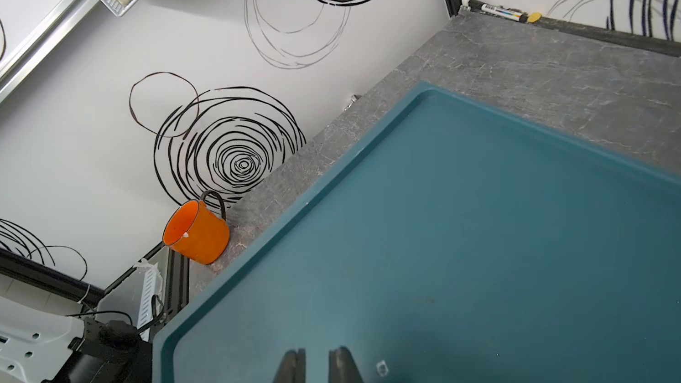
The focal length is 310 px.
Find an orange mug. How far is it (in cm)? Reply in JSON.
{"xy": [197, 232], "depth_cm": 52.7}
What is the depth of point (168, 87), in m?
0.557
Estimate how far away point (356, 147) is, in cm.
16.7
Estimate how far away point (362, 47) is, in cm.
62.1
